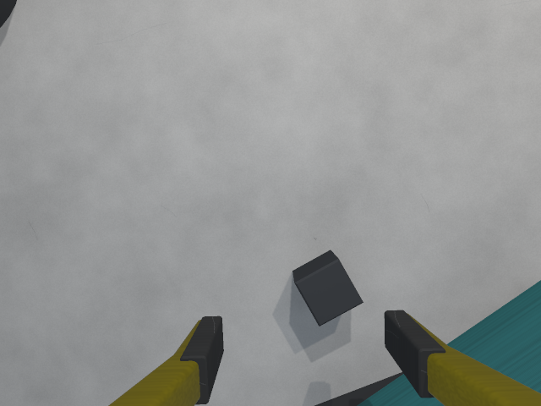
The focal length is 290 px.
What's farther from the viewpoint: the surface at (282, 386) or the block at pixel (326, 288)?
It would be the surface at (282, 386).

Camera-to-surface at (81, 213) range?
17.7cm from the camera.

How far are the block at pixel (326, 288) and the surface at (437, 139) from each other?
It's about 10.8cm.

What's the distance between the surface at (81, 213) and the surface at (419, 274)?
My estimate is 20.8cm.

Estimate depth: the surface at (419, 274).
The camera is 17.1cm from the surface at (419, 274).

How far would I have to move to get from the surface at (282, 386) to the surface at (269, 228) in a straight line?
approx 9.7cm

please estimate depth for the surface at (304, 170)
Roughly 17.2cm.

